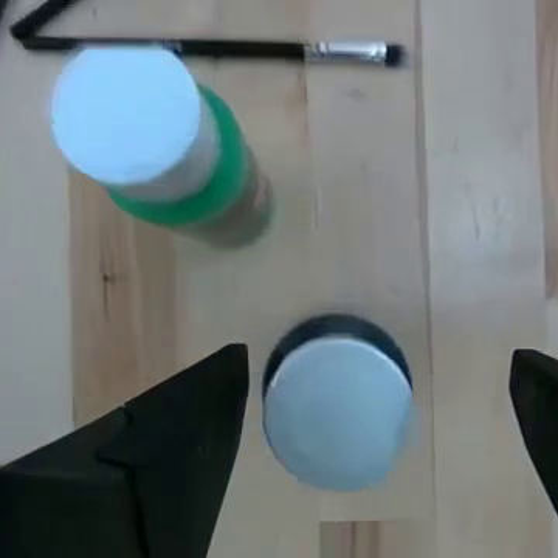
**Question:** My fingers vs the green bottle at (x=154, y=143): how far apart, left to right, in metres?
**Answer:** Left by 0.042 metres.

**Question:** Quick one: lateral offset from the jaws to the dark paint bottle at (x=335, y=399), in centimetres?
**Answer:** Left by 1.0 centimetres.

